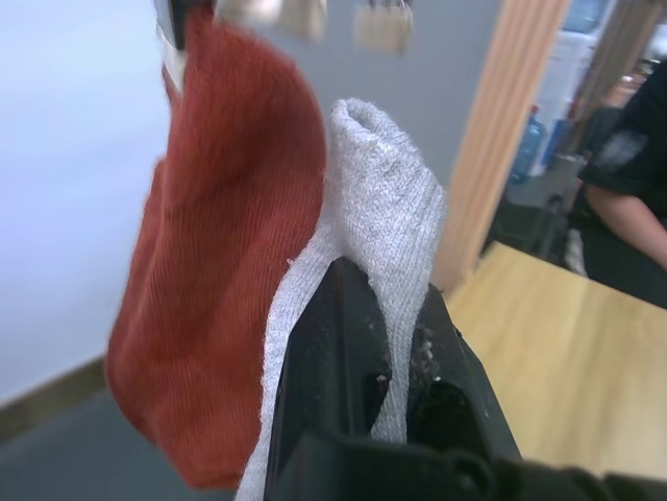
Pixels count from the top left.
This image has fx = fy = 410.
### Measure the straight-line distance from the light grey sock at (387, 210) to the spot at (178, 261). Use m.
roughly 0.057m

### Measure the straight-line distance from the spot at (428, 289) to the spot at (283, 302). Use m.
roughly 0.031m

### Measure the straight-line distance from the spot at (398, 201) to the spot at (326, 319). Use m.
roughly 0.024m

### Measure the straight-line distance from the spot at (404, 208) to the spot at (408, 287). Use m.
roughly 0.014m

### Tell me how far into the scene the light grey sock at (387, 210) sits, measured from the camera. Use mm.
roughly 72mm

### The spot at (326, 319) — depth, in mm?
roughly 64mm

